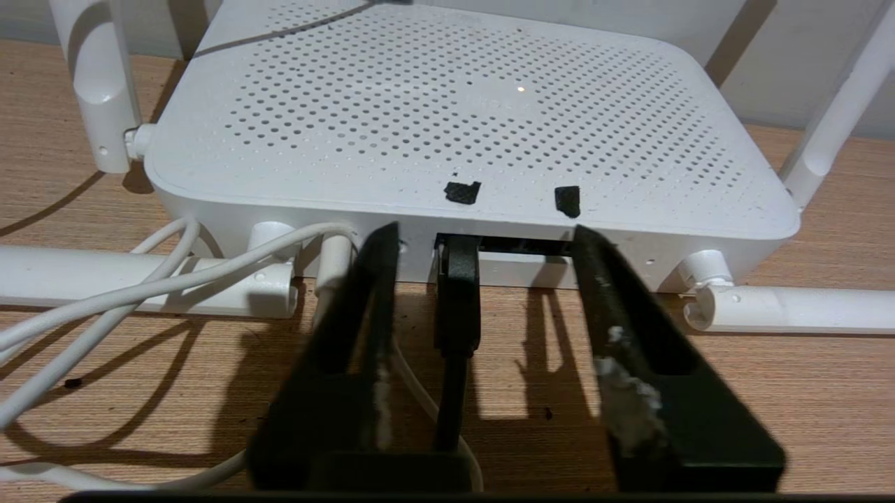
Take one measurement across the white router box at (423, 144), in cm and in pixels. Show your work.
True size ≈ 20.2 cm
Endpoints: (165, 109), (788, 194)
Apparent size = sqrt((788 - 165)^2 + (194 - 109)^2) = 629 px
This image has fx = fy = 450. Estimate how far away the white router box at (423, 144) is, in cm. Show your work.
Depth = focal length * true size / apparent size = 450 * 20.2 / 629 = 14.5 cm
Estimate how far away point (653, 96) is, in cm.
17.2
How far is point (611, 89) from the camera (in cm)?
17.1
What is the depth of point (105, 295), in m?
0.091
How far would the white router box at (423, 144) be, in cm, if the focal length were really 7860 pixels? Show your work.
Depth = focal length * true size / apparent size = 7860 * 20.2 / 629 = 252.4 cm
